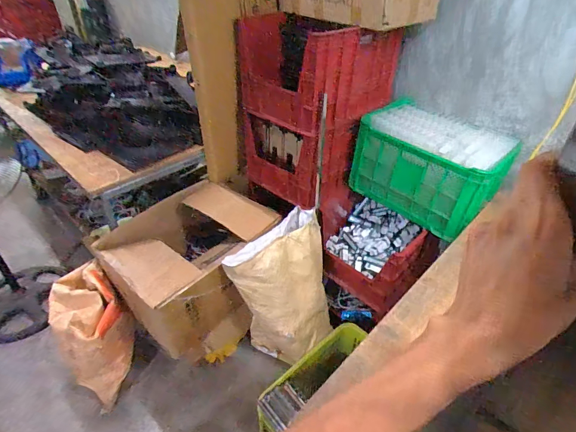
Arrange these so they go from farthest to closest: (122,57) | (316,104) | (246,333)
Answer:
(122,57) > (246,333) > (316,104)

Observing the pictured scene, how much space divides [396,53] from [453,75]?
23.3 cm

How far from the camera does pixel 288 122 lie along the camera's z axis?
4.542 ft

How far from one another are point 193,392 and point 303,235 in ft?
2.70

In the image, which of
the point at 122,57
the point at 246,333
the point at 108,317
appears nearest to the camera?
the point at 108,317

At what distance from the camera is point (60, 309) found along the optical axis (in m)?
1.54

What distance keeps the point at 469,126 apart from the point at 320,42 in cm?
66.9

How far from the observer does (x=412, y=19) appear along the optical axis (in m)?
1.13

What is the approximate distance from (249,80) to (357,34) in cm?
45.5

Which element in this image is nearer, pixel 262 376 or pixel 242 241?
pixel 242 241

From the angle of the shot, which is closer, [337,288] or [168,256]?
[168,256]

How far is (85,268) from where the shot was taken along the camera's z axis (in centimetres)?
143.6

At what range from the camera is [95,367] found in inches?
54.22

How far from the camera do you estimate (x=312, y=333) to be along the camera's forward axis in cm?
147.0

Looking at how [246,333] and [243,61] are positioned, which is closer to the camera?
[243,61]

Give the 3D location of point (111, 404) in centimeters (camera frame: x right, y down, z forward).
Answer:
(-70.1, 75.2, 142.0)

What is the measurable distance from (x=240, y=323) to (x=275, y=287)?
1.125ft

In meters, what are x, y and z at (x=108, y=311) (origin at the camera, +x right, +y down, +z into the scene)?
(-0.671, 0.359, 1.337)

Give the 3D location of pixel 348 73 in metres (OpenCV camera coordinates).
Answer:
(0.211, -0.498, 1.246)

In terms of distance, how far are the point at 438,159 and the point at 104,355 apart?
4.670 feet

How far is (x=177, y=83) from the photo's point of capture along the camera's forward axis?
1768 millimetres

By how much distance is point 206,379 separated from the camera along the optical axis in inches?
60.28

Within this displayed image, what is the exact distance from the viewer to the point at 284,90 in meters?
1.36
